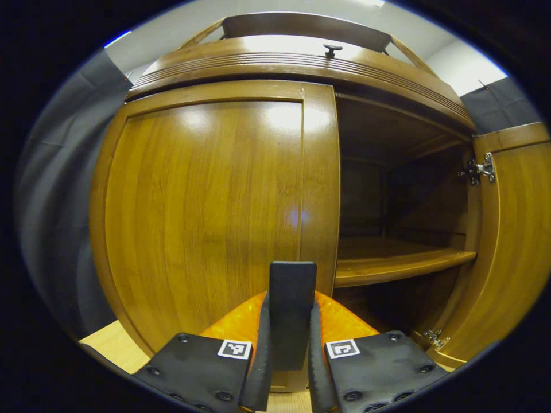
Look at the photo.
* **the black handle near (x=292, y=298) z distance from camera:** 4 inches.
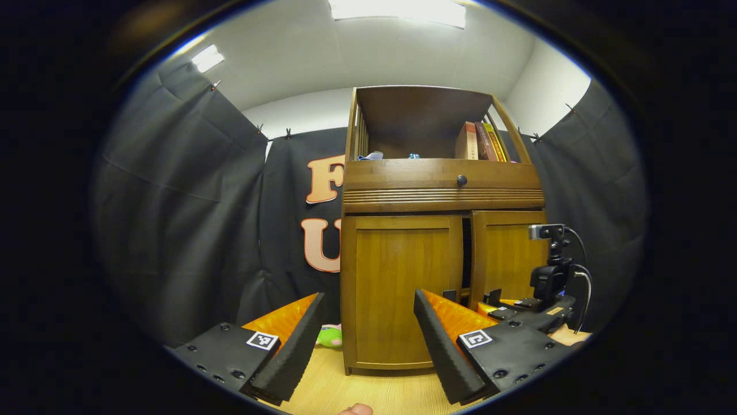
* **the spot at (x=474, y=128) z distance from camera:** 24 inches.
